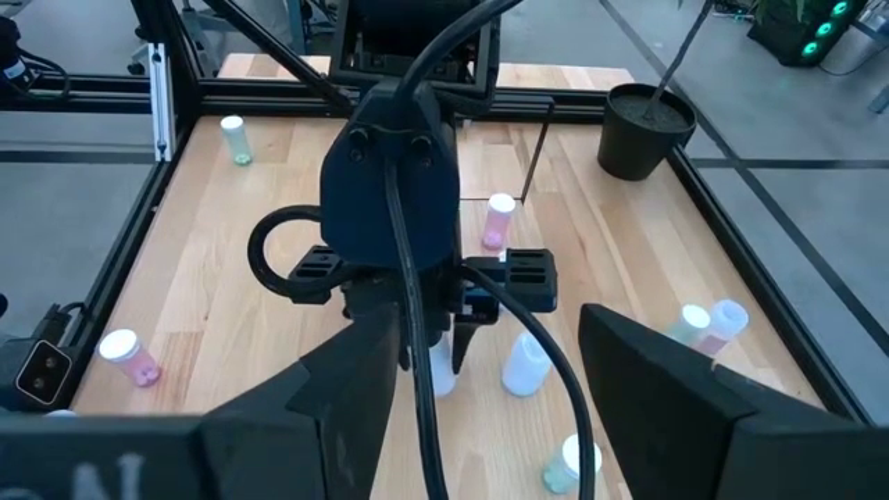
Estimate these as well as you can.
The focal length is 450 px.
To touch the pink bottle seen at (121, 352), the robot must shift its gripper 271 mm to the left, 150 mm down and 214 mm forward.
